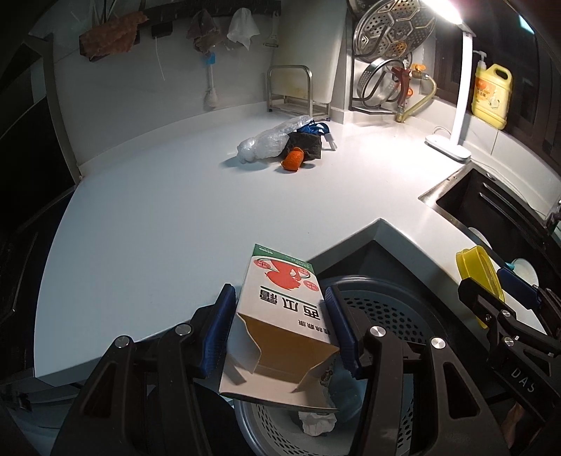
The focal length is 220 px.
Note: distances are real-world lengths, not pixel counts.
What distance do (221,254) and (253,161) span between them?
20.9cm

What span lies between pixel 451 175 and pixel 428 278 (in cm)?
29.7

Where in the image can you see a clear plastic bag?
[266,143]

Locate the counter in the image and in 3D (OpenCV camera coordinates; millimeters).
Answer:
(157, 218), at (-165, -23, 255)

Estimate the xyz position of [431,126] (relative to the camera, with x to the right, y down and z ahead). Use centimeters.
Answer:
(52.6, -37.8, 54.2)

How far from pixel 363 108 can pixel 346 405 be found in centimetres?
74.1

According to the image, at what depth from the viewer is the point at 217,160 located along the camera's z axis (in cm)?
37.1

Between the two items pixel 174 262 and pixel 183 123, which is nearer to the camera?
pixel 174 262

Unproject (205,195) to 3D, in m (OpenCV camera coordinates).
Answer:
(-0.107, -0.056, 0.287)

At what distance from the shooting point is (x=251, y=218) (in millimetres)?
248

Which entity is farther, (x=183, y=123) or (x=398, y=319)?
(x=183, y=123)

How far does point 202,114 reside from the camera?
0.56 meters

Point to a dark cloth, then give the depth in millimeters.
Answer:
(309, 143), 325 millimeters

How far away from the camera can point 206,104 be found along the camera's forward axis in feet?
1.80

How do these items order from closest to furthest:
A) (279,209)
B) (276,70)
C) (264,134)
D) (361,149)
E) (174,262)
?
(174,262) → (279,209) → (264,134) → (361,149) → (276,70)

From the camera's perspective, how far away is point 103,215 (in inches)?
10.66

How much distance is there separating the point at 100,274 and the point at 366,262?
1.249 ft

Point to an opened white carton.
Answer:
[280, 322]

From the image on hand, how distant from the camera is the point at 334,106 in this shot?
53.6 cm

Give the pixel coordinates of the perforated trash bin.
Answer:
(396, 312)

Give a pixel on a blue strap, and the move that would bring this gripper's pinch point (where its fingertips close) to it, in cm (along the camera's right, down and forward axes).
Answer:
(317, 127), offset (6.8, -23.2, 22.7)

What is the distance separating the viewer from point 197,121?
56.1cm

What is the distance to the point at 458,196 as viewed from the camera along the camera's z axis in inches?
15.41
